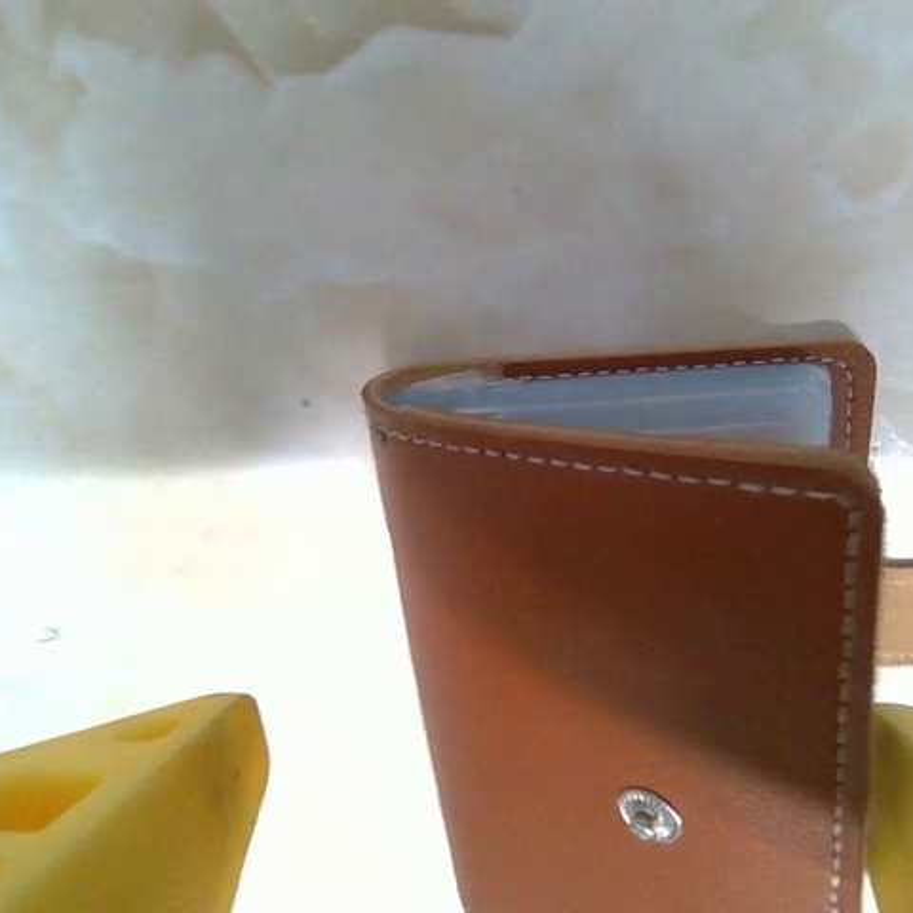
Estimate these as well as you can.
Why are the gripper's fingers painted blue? The gripper's fingers aren't blue; they are yellow.
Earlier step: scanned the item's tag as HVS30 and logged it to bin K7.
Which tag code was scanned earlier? HVS30
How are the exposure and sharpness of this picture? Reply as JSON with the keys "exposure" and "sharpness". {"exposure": "overexposed on the surface in the lower part, where it is washed out to white", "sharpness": "somewhat soft"}
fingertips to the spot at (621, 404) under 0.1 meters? Yes
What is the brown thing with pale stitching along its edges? It looks like a small leather wallet or card holder, standing slightly open.
